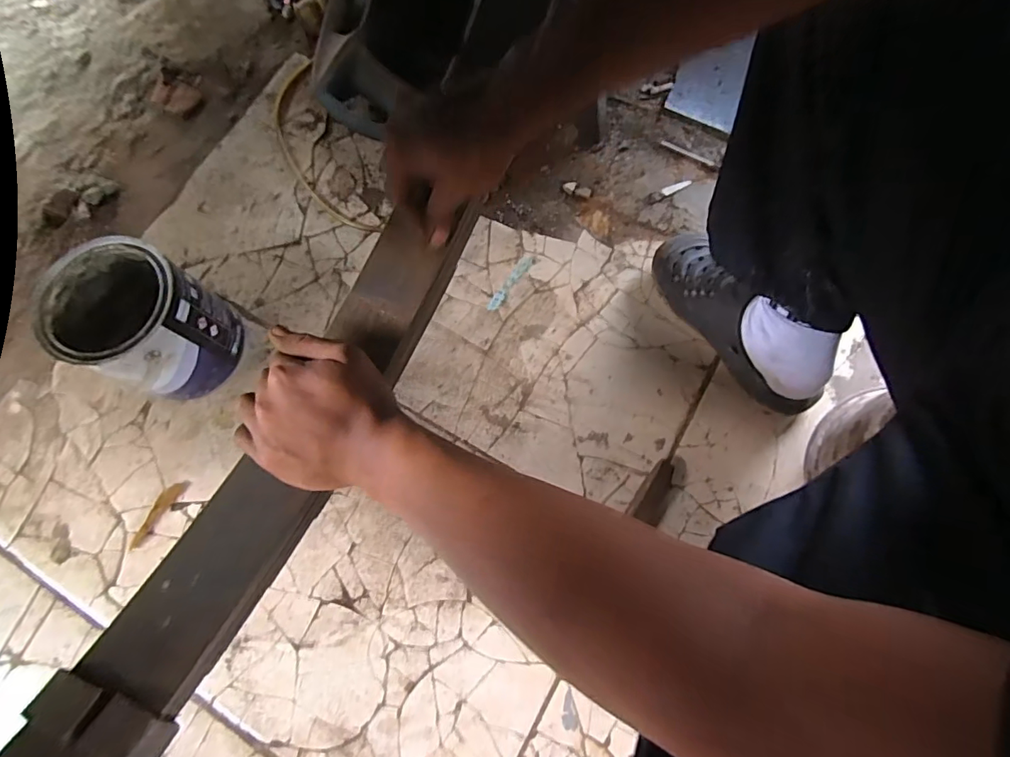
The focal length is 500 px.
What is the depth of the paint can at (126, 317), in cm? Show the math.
Edge pixels: (42, 279), (243, 353)
Actual size ≈ 26.4 cm
Size in pixels = √((243 - 42)² + (353 - 279)²) = 214 px
Distance = focal length × actual size / size in pixels = 500 × 26.4 / 214 = 61.7 cm
